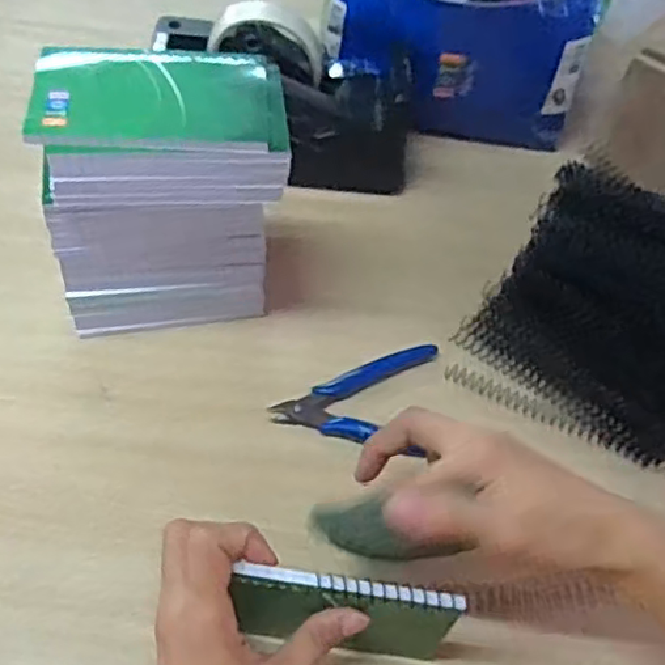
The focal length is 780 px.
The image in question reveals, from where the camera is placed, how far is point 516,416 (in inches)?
20.79

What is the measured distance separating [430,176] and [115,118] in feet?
0.990

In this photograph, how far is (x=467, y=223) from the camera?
623mm

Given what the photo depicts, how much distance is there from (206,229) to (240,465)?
0.499ft

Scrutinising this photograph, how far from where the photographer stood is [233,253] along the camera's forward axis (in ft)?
1.668

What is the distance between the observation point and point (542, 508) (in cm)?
35.9

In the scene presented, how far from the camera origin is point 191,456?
1.632 feet

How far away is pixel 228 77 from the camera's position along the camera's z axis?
459 millimetres

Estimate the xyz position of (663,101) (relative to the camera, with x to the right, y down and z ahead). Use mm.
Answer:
(243, -168, 618)

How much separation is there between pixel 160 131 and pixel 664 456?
1.246 feet

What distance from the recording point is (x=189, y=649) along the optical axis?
0.338 meters

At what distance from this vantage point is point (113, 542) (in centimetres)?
44.5

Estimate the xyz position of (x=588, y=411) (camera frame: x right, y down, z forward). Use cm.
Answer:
(17.2, 5.7, 54.3)

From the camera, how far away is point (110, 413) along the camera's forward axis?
0.502 metres

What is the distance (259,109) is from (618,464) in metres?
0.326

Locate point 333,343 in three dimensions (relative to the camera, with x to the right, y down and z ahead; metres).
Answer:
(-0.002, 0.011, 0.560)

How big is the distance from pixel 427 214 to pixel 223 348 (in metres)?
0.201
